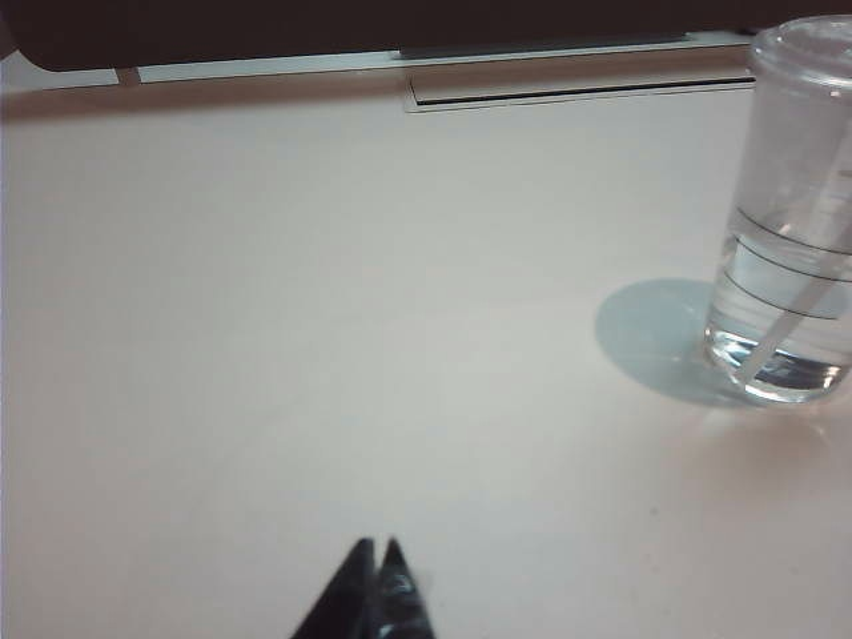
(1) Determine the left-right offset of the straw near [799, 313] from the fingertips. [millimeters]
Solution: right by 160 mm
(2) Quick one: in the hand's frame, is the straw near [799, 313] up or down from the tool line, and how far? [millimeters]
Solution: down by 42 mm
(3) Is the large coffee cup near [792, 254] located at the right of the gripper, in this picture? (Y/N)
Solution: Y
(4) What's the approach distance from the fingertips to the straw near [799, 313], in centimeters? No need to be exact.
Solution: 16 cm
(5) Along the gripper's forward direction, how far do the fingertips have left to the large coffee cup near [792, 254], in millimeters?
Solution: 161 mm
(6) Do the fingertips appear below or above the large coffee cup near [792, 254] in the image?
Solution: below
